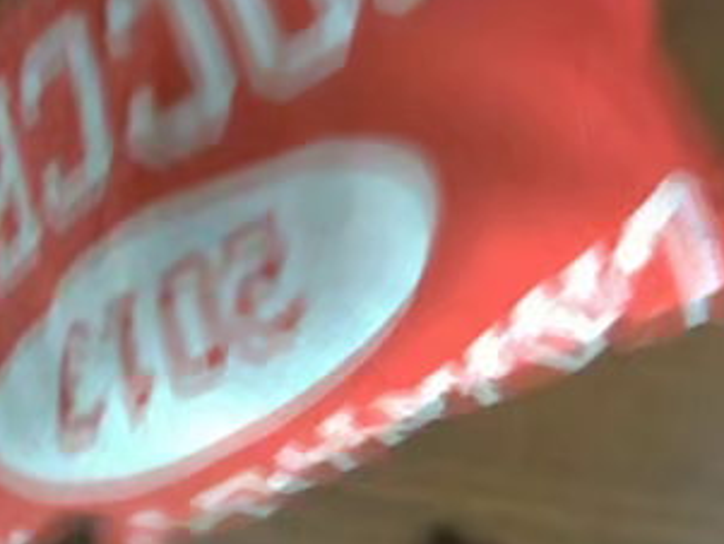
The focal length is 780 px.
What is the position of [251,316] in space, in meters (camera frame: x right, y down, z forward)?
(-0.026, 0.010, 0.181)

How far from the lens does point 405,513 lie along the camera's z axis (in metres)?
0.226

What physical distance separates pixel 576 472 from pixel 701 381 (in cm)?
3.8

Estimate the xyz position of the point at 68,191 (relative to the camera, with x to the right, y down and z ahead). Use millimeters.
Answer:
(-82, -22, 208)

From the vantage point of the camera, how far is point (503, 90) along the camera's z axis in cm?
16.6

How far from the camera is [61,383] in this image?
0.202 meters

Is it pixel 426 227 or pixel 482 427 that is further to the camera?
pixel 482 427

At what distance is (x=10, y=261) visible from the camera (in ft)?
0.729

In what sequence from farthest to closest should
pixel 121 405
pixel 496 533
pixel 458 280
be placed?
pixel 496 533, pixel 121 405, pixel 458 280

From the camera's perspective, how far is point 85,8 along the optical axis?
0.682ft

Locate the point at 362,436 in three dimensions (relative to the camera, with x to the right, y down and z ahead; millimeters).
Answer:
(-1, 39, 189)

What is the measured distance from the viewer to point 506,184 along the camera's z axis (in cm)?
16.3

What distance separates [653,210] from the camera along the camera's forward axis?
0.518ft

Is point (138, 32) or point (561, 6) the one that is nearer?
point (561, 6)

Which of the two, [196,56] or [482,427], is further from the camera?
[482,427]

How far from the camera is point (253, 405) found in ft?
0.597

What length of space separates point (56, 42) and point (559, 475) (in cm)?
18.1

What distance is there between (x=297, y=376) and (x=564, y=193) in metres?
0.070

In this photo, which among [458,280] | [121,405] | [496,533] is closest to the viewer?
[458,280]

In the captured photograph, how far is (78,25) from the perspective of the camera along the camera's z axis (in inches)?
8.21

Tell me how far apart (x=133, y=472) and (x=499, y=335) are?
0.096m

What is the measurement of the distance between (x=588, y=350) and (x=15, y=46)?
0.599 ft

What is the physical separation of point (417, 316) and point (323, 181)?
37 millimetres
